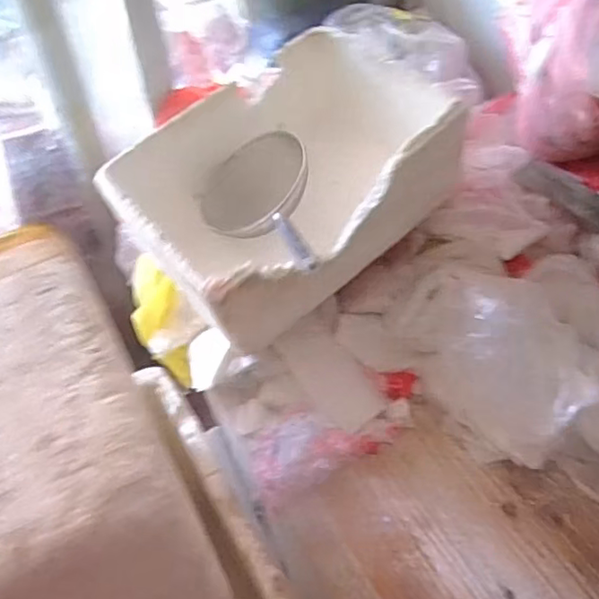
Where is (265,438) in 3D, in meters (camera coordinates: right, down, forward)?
(-0.053, 0.221, 0.929)

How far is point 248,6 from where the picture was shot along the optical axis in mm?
1389

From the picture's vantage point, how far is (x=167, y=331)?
1048 mm

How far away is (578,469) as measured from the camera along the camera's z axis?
87.2 cm

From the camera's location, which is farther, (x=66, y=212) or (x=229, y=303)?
(x=66, y=212)

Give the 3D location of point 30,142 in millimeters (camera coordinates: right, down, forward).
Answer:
(-552, -324, 1207)

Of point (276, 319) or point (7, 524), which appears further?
point (276, 319)

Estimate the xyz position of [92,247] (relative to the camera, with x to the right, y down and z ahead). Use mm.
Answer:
(-500, -125, 1419)

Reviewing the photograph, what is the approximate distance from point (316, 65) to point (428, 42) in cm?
31.1

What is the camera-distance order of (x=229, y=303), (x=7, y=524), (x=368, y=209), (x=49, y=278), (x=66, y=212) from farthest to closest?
(x=66, y=212) → (x=368, y=209) → (x=229, y=303) → (x=49, y=278) → (x=7, y=524)

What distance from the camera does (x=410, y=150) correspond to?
0.86m

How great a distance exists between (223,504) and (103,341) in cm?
33.6

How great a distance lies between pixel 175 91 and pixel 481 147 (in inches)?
25.48

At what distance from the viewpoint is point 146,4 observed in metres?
1.12

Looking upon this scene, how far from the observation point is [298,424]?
922 millimetres

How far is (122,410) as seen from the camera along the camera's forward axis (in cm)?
39.4

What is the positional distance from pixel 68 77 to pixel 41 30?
0.10 m

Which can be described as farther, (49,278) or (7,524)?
(49,278)

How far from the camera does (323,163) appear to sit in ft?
3.51

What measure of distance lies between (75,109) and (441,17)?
85.4 centimetres

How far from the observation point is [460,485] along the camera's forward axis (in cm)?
88.4

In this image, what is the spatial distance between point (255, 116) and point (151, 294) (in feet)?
1.22

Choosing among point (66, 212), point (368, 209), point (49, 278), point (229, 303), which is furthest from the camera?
point (66, 212)
